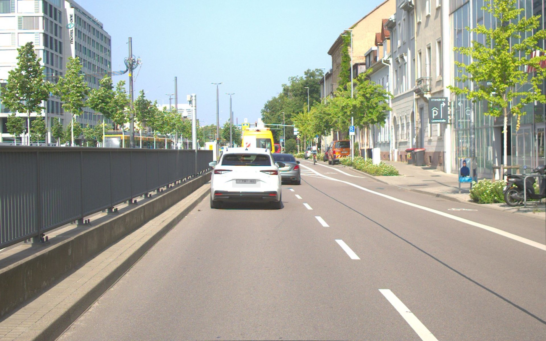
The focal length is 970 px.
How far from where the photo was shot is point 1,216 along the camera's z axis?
834 centimetres

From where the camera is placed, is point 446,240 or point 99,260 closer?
point 99,260

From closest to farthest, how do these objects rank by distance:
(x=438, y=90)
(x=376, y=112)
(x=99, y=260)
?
(x=99, y=260) < (x=438, y=90) < (x=376, y=112)

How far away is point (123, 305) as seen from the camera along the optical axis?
30.9 ft

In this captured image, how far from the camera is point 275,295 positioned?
10.1 metres

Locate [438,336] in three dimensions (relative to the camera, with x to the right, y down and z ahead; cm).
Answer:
(136, 137, 791)

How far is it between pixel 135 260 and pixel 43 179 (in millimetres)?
2724

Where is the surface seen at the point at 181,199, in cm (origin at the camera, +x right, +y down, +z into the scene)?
(-219, 78, 2382)

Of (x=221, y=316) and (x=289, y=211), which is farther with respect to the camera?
(x=289, y=211)

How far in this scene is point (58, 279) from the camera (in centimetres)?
965

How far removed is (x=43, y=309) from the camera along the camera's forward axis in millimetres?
8275

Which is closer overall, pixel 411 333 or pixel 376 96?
pixel 411 333

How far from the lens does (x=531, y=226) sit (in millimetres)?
19953

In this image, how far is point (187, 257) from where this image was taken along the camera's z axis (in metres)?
13.7

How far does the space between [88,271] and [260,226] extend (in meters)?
8.37

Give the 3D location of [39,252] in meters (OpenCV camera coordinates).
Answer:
(-2.23, 0.82, 9.37)

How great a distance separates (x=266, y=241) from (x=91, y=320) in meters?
7.63

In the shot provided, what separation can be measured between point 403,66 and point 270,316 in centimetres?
7162

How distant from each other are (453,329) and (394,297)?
1.86 metres

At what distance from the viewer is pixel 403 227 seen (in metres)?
19.5

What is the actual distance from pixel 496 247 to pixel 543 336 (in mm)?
7702

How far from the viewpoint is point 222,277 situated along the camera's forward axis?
11695 millimetres

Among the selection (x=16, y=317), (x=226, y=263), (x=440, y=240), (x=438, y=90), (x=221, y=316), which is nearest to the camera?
(x=16, y=317)
